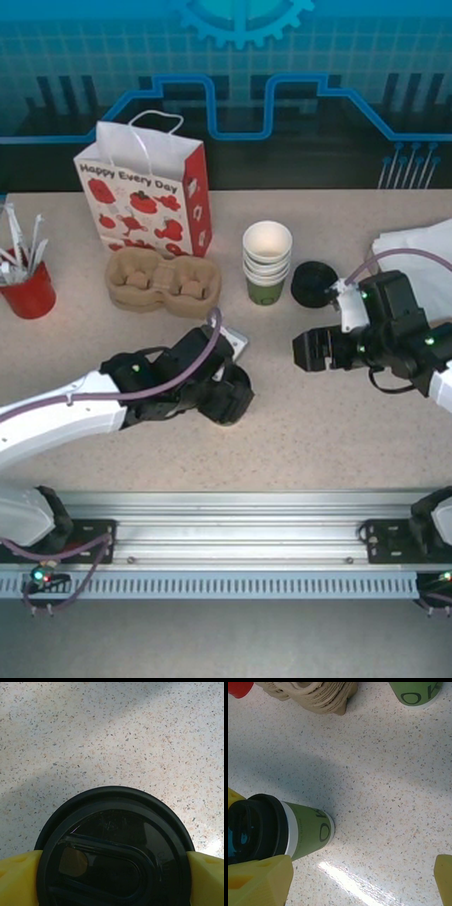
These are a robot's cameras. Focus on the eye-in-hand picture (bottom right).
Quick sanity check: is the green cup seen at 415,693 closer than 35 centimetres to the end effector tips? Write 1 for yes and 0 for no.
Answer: 1
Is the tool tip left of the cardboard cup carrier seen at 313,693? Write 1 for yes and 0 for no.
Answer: 0
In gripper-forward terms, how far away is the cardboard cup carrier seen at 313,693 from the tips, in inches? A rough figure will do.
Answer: 8 inches
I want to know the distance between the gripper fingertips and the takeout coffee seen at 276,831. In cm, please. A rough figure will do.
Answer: 12 centimetres
